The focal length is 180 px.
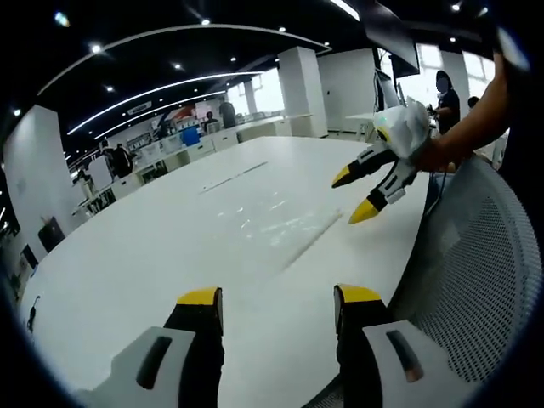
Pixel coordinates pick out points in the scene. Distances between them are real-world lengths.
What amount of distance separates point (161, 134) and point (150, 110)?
4.247 ft

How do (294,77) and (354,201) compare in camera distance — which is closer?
(354,201)

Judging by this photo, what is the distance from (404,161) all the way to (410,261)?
150 millimetres

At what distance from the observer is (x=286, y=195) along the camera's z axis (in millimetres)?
453

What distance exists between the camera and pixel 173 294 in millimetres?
232

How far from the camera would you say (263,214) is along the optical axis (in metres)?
0.395

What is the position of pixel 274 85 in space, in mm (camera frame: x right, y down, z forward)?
(-38, -3962, 5059)

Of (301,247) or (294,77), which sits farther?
(294,77)

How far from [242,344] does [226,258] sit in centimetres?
15.8

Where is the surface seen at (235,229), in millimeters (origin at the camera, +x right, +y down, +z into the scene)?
(-85, 53, 362)

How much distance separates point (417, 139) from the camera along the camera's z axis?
16.8 cm

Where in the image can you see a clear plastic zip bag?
(272,223)

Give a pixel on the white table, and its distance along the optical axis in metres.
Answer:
(127,263), 0.306 metres

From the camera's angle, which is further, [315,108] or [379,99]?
[315,108]

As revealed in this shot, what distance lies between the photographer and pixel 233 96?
5.915 meters

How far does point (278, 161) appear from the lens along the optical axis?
709 mm

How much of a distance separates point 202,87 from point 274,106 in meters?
2.929

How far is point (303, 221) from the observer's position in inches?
13.73

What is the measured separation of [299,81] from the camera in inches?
156.44
